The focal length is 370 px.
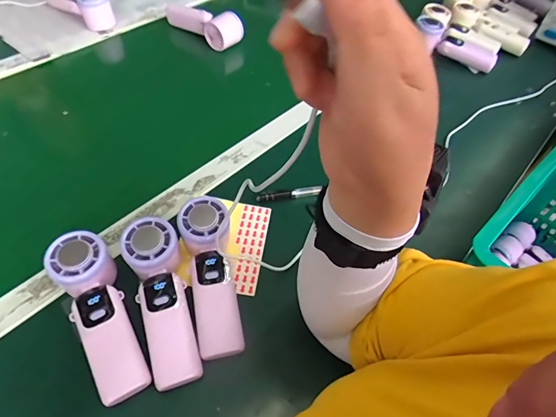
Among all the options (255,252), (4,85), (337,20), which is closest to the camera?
(337,20)

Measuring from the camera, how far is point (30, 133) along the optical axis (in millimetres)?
718

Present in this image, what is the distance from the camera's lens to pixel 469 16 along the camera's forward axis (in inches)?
28.84

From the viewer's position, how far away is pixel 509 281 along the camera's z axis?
9.07 inches

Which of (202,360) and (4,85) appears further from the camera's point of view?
(4,85)

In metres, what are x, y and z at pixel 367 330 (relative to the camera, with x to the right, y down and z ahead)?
(0.071, 0.097, 0.296)

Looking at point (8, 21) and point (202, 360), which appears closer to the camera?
point (202, 360)

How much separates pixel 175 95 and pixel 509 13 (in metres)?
0.705

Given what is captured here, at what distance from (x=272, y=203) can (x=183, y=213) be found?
12.3 centimetres

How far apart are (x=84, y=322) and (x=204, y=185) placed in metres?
0.222

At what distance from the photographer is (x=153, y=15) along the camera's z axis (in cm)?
78.2

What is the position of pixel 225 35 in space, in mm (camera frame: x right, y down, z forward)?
(-97, -322, 687)

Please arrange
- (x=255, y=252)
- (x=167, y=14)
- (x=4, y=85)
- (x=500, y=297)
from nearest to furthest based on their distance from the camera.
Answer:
1. (x=500, y=297)
2. (x=255, y=252)
3. (x=4, y=85)
4. (x=167, y=14)

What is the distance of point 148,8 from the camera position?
781mm

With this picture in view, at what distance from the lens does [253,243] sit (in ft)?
1.458

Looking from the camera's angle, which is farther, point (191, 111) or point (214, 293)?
point (191, 111)

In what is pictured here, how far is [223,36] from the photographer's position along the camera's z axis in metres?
0.688

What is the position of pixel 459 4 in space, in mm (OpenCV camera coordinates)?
(364, -409, 741)

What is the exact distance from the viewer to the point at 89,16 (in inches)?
28.14

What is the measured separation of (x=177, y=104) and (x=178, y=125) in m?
0.041

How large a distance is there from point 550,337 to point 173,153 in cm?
69.1

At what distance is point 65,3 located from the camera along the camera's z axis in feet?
2.513

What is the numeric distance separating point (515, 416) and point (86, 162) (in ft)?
2.603
